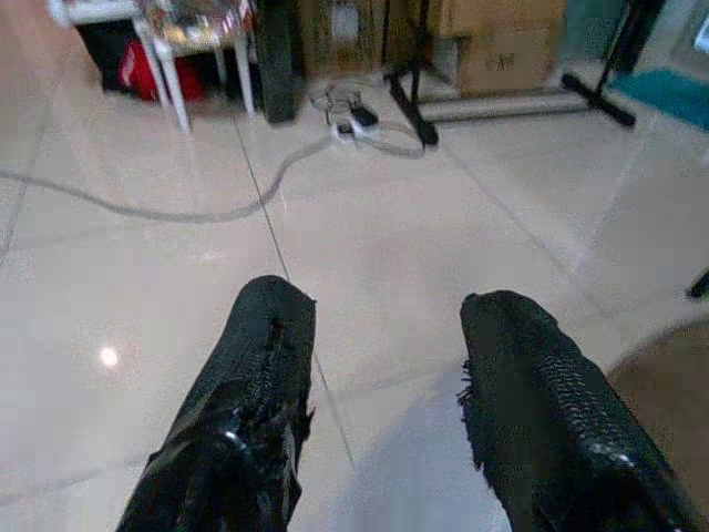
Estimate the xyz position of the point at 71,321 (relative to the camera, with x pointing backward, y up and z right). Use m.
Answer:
(-0.830, -0.106, -0.531)

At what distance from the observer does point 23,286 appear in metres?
0.881

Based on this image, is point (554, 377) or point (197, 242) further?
point (197, 242)

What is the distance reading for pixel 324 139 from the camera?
1274 mm

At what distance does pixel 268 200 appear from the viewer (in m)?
1.075

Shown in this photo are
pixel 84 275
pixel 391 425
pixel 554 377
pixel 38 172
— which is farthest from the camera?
pixel 38 172

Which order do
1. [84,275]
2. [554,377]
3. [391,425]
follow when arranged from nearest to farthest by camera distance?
[554,377] < [391,425] < [84,275]

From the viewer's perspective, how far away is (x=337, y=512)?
0.603 metres

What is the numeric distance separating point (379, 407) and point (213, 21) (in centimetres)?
101.1

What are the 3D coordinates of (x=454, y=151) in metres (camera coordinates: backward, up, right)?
(-1.242, 0.313, 0.271)

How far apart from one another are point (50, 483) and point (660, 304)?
1.081 metres

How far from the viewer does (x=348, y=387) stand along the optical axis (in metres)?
0.748

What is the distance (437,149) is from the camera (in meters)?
1.245

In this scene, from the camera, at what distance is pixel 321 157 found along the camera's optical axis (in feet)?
3.955

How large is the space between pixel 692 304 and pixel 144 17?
1424 mm

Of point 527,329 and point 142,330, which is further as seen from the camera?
point 142,330

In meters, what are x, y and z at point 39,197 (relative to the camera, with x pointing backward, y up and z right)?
(-1.071, 0.161, -0.763)

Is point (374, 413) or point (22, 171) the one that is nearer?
point (374, 413)

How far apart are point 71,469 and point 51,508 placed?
0.050 metres

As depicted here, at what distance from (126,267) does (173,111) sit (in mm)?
675

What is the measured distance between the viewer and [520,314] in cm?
8.0

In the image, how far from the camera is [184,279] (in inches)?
35.27

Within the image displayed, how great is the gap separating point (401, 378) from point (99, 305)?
0.587 metres
